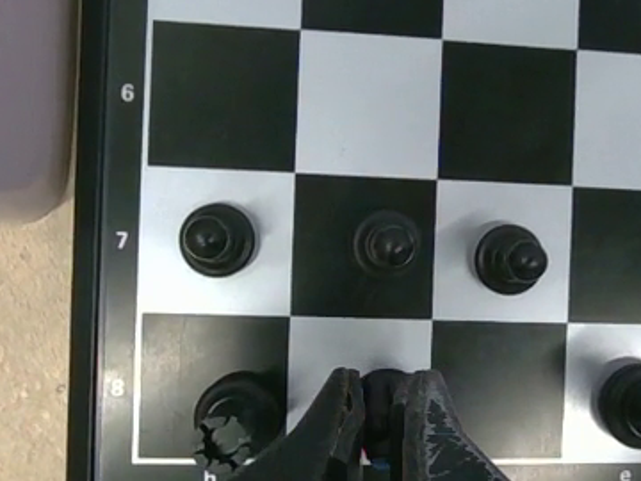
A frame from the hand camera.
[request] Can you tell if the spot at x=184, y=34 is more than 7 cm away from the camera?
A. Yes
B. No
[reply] A.
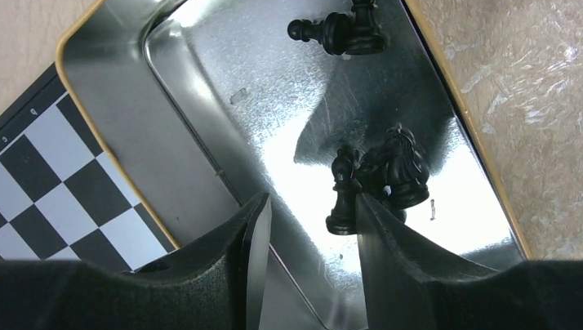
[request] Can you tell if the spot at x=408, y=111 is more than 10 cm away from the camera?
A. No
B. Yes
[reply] B.
